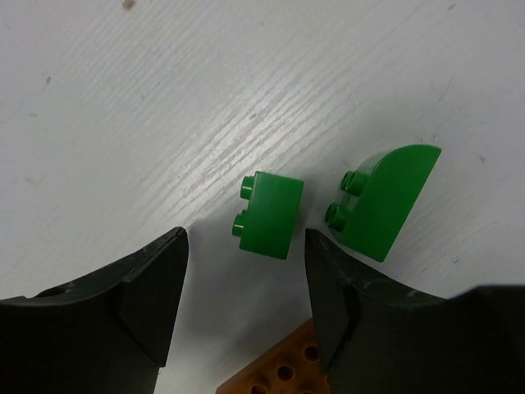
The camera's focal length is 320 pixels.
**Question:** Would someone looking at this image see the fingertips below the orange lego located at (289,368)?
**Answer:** no

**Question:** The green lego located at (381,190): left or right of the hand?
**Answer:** right

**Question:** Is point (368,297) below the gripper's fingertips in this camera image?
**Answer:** yes

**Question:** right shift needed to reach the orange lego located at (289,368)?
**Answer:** yes

